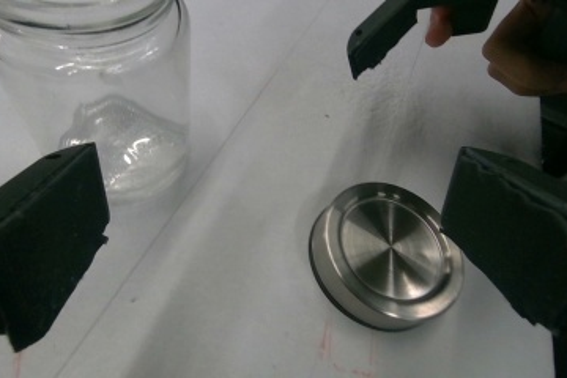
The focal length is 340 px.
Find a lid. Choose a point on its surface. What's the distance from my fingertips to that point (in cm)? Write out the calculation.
Where the fingertips would meet: at (268, 174), depth: about 10.8 cm
Lid: at (389, 255), depth: about 16.4 cm
Ahead = object depth - fingertip depth = 16.4 - 10.8 = 5.6 cm
Right of the fingertips: about 6.1 cm
Down from the fingertips: about 3.7 cm
Total distance = sqrt(ahead^2 + right^2 + down^2) = sqrt(5.6^2 + 6.1^2 + 3.7^2) = 9.1 cm
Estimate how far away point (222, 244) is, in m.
0.172
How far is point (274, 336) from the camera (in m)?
0.153
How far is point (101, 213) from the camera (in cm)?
8.5
